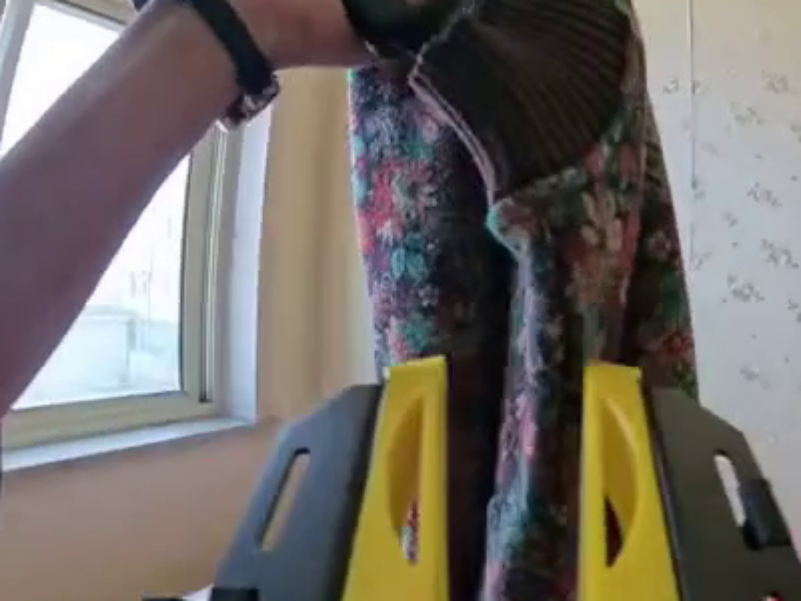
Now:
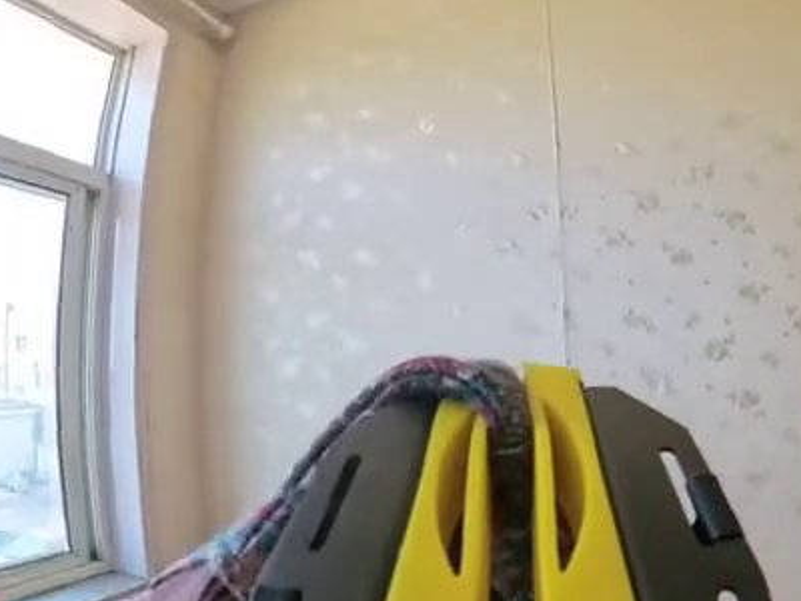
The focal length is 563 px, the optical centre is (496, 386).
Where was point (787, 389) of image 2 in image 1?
out of view
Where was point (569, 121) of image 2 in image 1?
[704, 5]
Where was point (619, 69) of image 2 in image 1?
out of view
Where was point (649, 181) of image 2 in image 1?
[780, 65]
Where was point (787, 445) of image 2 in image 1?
out of view
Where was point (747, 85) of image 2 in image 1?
out of view
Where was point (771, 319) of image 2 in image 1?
out of view
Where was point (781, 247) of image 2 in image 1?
out of view
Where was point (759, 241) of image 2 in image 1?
out of view
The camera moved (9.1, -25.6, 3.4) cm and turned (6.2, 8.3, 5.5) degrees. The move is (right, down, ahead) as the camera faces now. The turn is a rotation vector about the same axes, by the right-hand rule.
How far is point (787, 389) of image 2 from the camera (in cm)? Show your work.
Same point in image 1: out of view, so can't triangulate
Estimated depth ~ 142.2 cm
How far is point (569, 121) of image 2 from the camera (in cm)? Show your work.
Same point in image 1: (704, 5)
Lens distortion: too large to triangulate
Estimated depth ~ 163.0 cm
